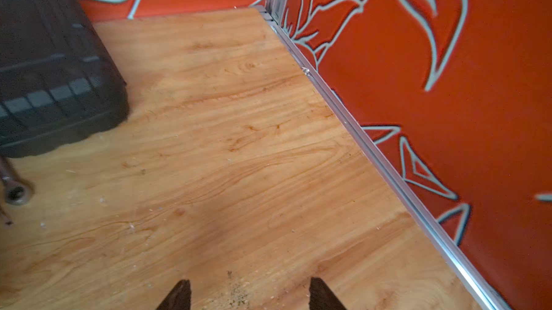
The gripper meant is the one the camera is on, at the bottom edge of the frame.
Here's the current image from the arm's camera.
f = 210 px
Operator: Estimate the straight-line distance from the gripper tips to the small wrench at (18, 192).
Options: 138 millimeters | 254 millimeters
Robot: 254 millimeters
